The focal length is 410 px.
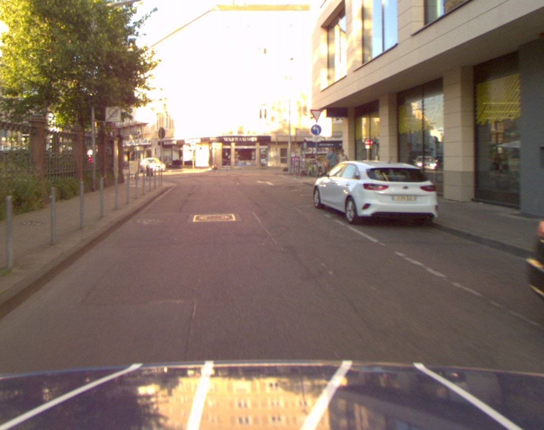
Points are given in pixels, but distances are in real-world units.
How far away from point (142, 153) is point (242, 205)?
51.1 metres

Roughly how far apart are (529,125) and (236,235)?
703cm

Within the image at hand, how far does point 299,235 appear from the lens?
8697 mm

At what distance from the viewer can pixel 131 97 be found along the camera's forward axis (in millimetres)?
17106

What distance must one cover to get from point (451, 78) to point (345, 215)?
6.00 meters

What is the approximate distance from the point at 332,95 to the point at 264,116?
2567 centimetres

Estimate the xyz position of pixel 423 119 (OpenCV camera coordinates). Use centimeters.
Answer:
(522, -344, 1510)

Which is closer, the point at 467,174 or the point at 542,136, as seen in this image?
the point at 542,136

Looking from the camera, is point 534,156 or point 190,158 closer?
point 534,156

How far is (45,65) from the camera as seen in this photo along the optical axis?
12.6m

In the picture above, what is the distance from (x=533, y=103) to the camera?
971cm

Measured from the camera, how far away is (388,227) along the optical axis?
33.7 feet

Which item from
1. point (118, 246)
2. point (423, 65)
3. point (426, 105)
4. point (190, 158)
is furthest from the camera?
point (190, 158)

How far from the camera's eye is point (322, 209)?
471 inches

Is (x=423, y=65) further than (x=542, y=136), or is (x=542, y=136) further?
(x=423, y=65)

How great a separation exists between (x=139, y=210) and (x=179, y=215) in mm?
1426

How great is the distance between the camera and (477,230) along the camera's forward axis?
9418 millimetres

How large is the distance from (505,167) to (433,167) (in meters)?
11.8

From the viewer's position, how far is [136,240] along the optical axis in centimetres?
810

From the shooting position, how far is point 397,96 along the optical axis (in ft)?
54.9

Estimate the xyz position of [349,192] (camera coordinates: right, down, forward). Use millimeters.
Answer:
(1673, -561, 9677)

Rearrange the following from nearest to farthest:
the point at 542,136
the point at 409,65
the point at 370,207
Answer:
the point at 370,207 → the point at 542,136 → the point at 409,65

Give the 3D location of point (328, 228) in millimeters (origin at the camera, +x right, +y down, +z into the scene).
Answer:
(1191, 257, 9706)
